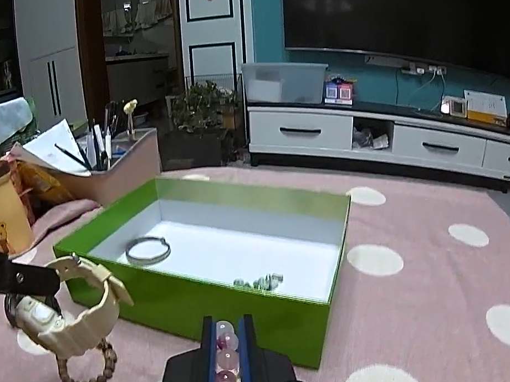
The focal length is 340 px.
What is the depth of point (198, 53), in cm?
205.7
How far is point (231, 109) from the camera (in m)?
2.045
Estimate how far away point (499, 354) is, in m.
0.240
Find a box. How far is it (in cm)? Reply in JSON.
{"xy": [227, 232], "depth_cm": 47.2}
